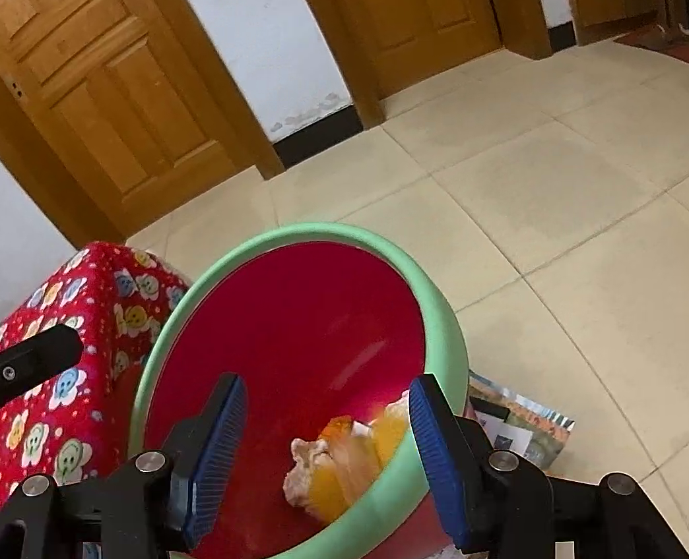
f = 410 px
the spot at 319,490 z-depth ... 13.9 in
the spot at 183,530 depth (from camera) ... 2.4 in
closer: the spot at 460,215 or the spot at 191,78 ... the spot at 460,215
